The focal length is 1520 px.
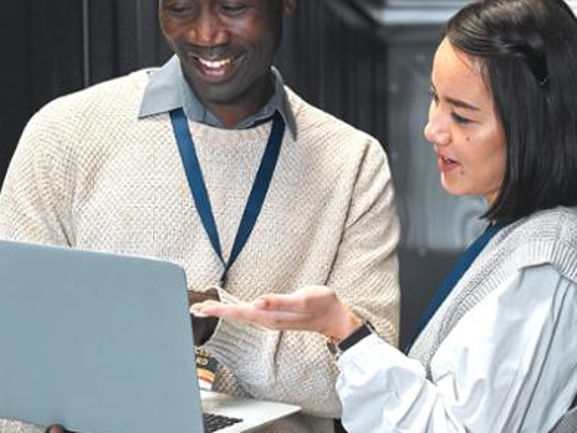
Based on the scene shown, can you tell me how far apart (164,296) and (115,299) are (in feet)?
0.24

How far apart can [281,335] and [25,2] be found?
70.5 inches

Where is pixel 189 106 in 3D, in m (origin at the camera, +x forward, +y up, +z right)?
(2.23, 0.16, -0.14)

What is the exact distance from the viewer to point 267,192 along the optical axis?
223cm

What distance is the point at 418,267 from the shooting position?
8.04m

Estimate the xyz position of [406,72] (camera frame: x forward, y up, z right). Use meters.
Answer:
(8.13, 0.77, 0.63)

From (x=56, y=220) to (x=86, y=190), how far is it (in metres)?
0.06

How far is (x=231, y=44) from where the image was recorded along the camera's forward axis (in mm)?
2165

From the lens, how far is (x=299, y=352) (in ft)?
6.80

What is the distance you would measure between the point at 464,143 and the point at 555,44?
0.54 ft

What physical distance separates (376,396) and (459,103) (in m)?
0.38

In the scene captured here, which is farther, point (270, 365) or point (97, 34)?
point (97, 34)

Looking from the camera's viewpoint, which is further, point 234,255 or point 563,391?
point 234,255

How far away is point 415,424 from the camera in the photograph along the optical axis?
5.79 feet

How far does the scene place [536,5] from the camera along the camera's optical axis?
6.18 feet

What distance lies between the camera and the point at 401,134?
812cm

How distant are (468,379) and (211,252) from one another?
1.81 feet

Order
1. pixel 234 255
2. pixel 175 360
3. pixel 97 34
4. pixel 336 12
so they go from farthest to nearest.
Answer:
pixel 336 12
pixel 97 34
pixel 234 255
pixel 175 360

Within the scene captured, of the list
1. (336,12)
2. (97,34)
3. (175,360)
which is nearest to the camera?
(175,360)

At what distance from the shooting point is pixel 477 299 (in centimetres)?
181

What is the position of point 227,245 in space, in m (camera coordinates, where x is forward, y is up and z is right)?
(2.21, -0.04, -0.09)

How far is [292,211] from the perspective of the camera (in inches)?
87.5

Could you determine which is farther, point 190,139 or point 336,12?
point 336,12
